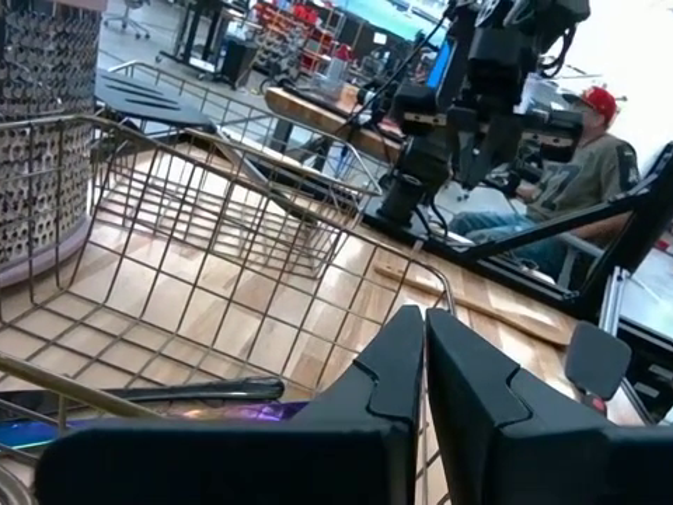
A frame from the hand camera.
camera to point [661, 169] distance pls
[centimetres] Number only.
69.7
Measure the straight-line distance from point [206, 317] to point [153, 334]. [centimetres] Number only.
5.0
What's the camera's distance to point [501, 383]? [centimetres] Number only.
6.7
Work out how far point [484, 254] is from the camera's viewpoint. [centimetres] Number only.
87.6
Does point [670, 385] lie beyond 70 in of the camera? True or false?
False
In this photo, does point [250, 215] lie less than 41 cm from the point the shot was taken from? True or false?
False
